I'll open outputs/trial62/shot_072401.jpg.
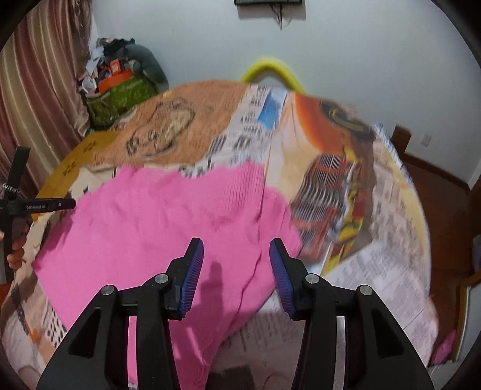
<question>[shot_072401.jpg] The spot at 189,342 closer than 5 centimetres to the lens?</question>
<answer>Nope</answer>
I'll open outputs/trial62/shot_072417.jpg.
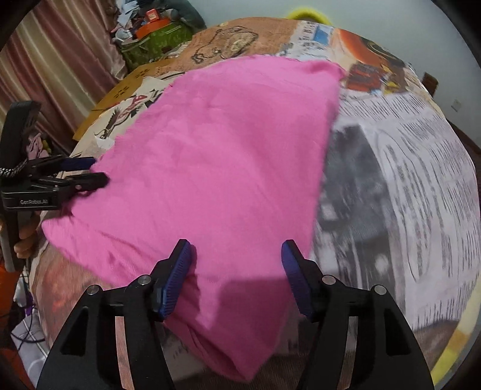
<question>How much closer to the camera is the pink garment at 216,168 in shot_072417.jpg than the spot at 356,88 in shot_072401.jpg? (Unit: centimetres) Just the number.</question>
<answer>69.0</answer>
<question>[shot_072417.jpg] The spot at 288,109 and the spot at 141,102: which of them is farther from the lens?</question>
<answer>spot at 141,102</answer>
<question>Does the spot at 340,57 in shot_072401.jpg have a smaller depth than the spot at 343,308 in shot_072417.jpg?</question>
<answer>Nope</answer>
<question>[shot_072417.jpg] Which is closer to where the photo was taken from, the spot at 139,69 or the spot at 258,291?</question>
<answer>spot at 258,291</answer>
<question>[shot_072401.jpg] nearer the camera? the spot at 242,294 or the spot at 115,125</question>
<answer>spot at 242,294</answer>
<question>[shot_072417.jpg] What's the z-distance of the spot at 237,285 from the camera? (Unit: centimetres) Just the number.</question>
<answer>10.3</answer>
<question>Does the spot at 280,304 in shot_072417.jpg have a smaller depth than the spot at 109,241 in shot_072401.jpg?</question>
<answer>Yep</answer>
